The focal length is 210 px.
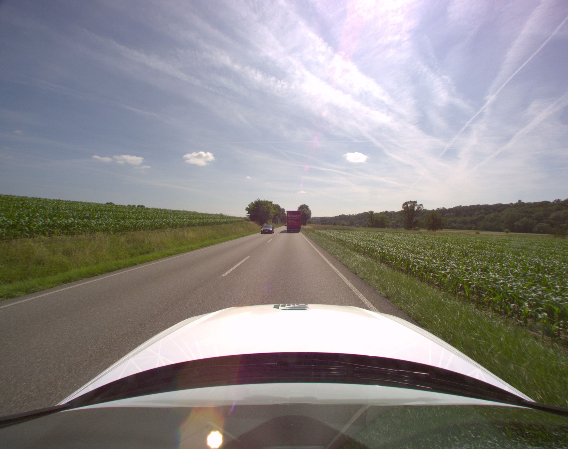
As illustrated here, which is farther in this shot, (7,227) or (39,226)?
(39,226)

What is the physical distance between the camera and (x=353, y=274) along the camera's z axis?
6.30 metres

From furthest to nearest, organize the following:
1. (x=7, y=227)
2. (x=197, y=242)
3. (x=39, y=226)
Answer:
(x=197, y=242), (x=39, y=226), (x=7, y=227)

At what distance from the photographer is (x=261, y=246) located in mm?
14900

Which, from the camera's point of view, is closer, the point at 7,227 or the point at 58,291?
the point at 58,291

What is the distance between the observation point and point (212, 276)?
630 centimetres

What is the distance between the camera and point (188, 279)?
5.93 meters

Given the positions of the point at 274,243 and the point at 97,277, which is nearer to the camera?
the point at 97,277

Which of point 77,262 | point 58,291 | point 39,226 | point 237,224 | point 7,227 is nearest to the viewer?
point 58,291

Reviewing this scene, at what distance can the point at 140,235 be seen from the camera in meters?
14.5

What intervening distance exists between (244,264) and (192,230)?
49.4ft

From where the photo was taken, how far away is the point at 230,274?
21.5 feet

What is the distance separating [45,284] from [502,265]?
17056 millimetres

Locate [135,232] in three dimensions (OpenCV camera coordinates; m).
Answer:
(-10.76, 0.67, 15.04)

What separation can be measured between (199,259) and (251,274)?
420cm

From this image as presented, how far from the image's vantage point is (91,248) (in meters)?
9.77

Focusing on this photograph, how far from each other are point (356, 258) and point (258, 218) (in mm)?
58088

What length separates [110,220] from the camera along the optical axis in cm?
1527

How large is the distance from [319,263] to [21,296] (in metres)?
7.82

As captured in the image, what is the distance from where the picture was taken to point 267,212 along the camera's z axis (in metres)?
64.8

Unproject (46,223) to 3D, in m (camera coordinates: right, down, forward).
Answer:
(-12.59, 0.02, 11.08)

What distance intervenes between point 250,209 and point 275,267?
65420 mm

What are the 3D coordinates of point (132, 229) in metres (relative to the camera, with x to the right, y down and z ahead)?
(-11.31, 0.44, 15.46)
